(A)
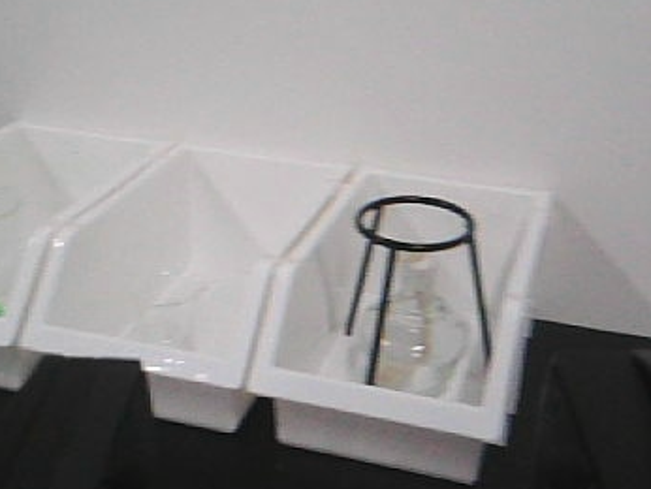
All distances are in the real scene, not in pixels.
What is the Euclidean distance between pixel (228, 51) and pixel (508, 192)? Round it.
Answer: Close to 10 inches.
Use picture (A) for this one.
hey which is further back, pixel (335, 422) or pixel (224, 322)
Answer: Pixel (224, 322) is more distant.
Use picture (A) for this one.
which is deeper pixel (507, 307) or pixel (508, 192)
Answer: I think pixel (508, 192).
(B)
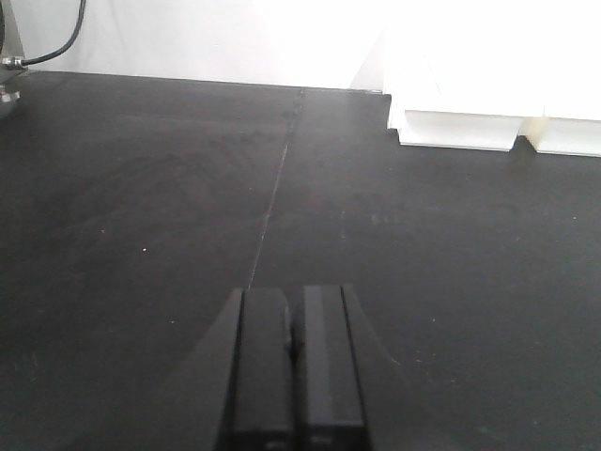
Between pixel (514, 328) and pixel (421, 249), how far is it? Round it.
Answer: About 4 inches, straight-line.
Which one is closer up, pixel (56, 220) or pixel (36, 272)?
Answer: That's pixel (36, 272).
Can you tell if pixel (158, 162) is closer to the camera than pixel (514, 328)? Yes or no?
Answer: no
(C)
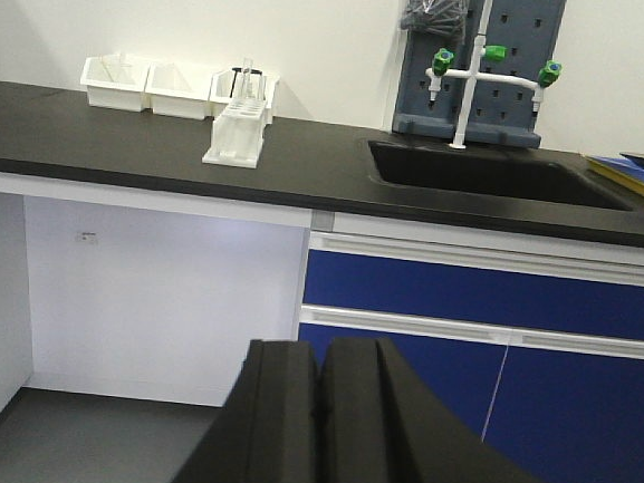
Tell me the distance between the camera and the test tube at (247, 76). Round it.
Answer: Somewhere near 56 inches.
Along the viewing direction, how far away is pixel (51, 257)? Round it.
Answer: Around 52 inches.
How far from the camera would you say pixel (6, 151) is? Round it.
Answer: Approximately 37 inches.
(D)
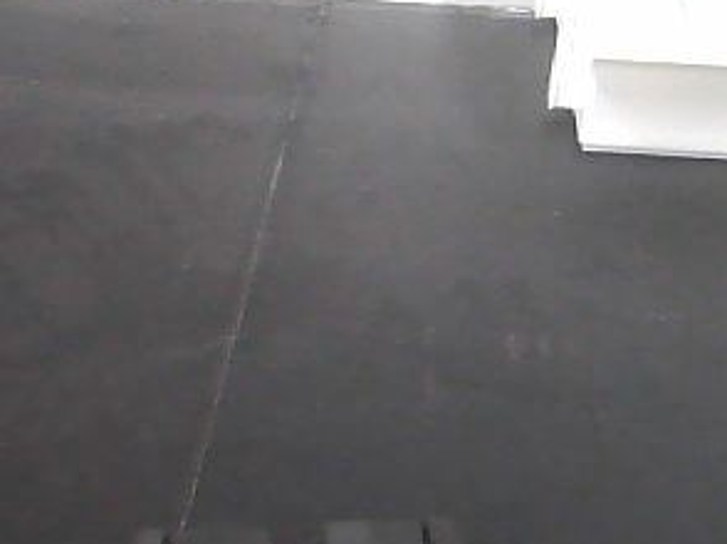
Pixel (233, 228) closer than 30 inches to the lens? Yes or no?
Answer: yes
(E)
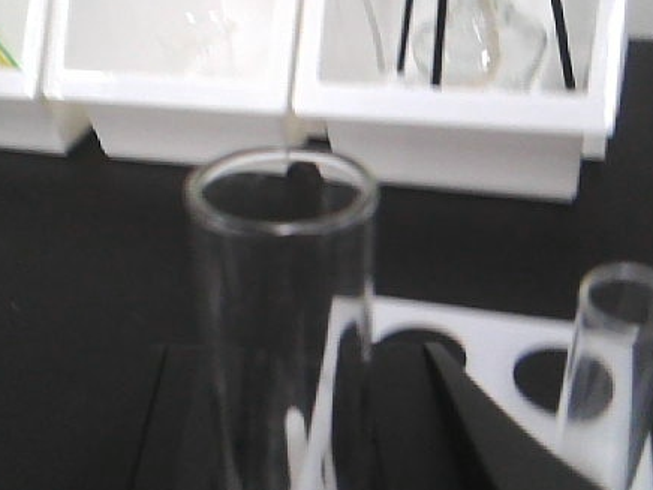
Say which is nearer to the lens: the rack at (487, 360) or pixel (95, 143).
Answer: The rack at (487, 360) is in front.
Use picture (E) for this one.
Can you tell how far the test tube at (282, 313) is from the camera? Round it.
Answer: 3 inches or so.
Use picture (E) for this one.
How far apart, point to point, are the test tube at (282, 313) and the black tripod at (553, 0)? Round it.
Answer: Roughly 17 inches in a straight line.
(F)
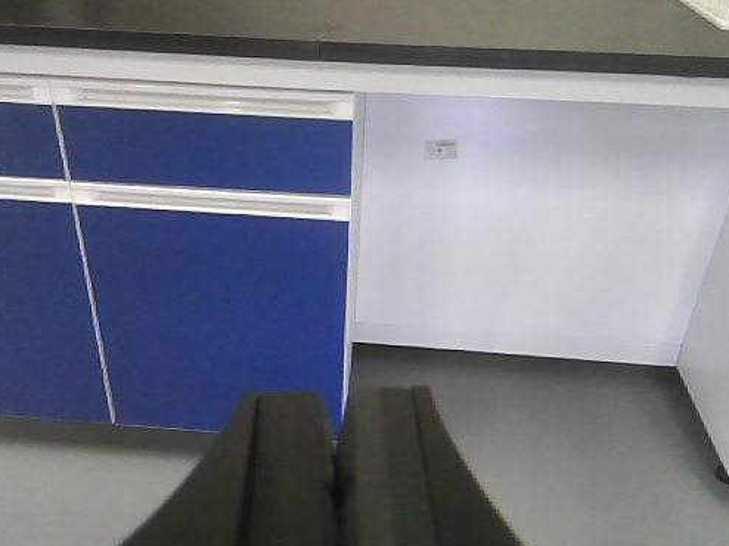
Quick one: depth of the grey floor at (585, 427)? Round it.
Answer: That's 54 inches.
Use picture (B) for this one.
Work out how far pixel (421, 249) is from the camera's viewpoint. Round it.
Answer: Approximately 15 inches.
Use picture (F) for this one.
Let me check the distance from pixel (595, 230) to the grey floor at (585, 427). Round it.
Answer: About 14 inches, straight-line.
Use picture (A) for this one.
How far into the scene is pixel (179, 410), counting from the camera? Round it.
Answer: Roughly 25 inches.
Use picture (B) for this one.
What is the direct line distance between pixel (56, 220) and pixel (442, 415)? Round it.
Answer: They're about 14 inches apart.
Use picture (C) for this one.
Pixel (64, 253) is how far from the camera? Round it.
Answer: It's 52 inches away.
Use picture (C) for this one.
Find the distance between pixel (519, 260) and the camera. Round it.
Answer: 38 inches or so.
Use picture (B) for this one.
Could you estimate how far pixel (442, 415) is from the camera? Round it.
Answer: Estimated at 10 inches.
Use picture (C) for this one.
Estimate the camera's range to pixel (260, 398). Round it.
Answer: 4 inches from the camera.
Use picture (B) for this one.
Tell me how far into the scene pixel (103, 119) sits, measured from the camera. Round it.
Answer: Maybe 24 inches.
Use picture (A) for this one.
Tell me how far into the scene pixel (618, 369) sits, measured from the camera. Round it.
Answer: Somewhere near 4 inches.
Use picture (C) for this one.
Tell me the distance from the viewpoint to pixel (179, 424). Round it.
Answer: It's 55 inches away.
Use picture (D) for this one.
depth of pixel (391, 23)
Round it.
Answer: Approximately 28 inches.
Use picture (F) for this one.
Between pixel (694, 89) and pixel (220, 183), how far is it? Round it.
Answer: My estimate is 23 inches.
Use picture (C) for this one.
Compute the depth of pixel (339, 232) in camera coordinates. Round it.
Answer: About 37 inches.
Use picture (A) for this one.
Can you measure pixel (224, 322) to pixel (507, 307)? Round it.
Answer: Roughly 10 inches.
